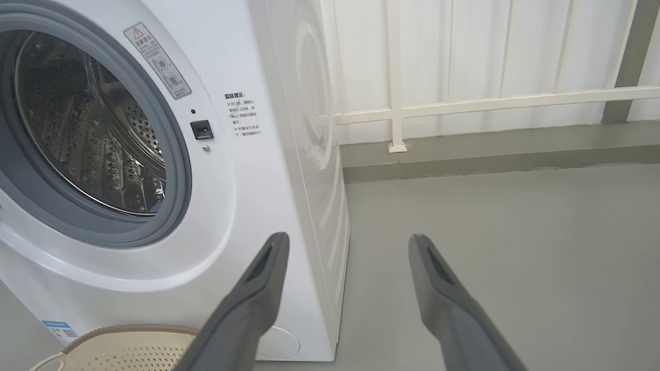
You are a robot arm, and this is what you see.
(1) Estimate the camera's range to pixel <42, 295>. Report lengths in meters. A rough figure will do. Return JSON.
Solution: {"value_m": 0.51}
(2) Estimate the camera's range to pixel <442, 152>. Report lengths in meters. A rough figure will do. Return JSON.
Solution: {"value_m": 1.03}
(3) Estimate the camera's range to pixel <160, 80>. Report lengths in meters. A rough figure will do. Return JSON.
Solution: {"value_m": 0.33}
